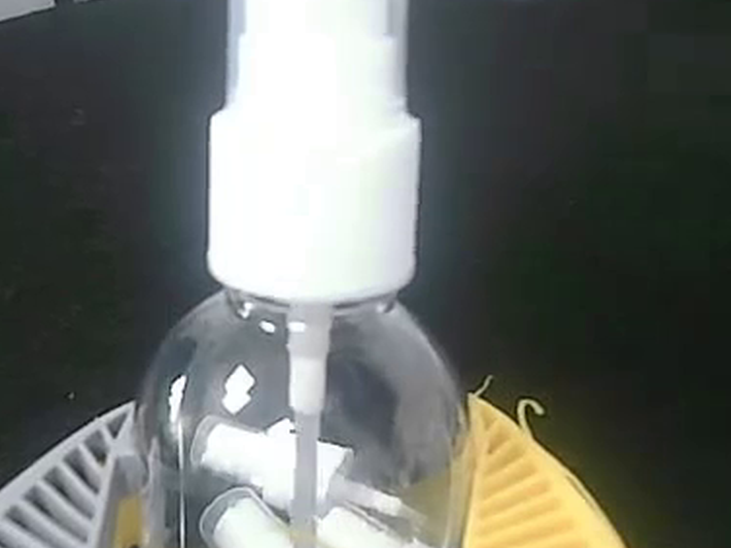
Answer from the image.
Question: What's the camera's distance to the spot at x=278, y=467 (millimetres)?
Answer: 99

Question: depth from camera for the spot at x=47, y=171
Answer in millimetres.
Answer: 358

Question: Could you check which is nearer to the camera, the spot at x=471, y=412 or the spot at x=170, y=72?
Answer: spot at x=471, y=412

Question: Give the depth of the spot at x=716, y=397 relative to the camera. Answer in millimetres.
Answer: 283

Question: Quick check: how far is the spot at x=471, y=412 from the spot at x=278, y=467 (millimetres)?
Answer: 32

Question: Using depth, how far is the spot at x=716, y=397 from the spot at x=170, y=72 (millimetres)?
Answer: 284

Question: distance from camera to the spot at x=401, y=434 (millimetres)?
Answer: 105

